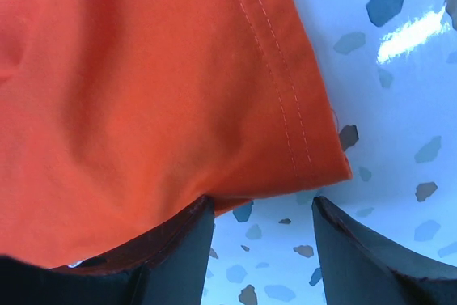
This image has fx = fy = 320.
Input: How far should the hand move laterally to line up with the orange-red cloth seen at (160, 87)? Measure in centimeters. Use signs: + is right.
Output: -4.2
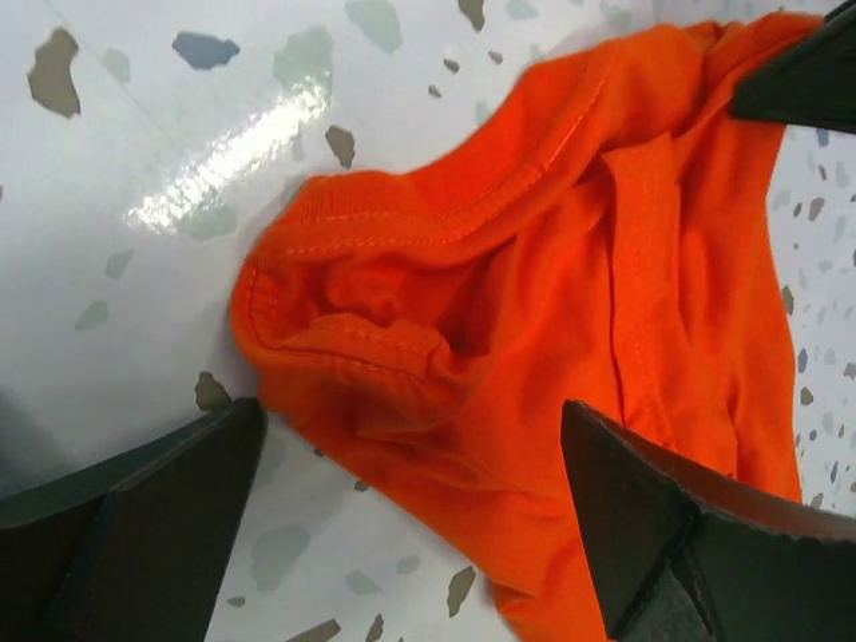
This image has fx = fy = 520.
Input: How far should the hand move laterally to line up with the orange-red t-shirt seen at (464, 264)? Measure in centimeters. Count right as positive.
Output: +1.8
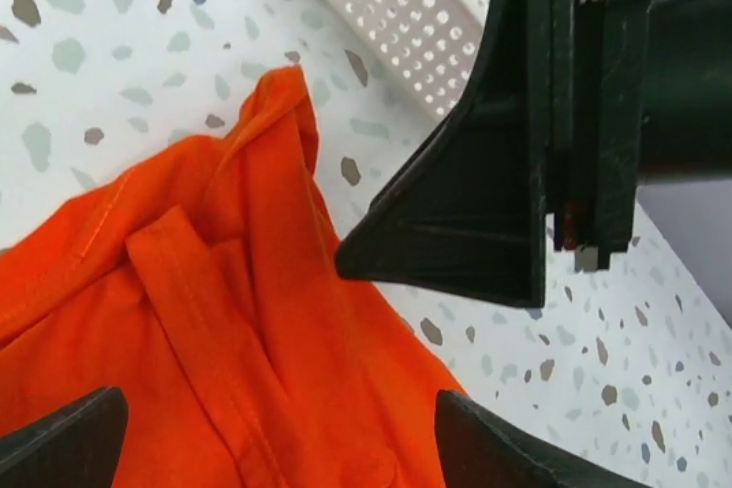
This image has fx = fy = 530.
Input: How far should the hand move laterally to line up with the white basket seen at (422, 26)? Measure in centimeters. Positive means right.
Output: +7.8
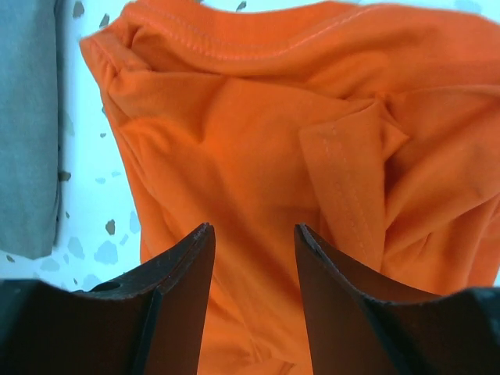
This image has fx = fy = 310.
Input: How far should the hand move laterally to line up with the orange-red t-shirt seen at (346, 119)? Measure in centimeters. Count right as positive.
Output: +4.5
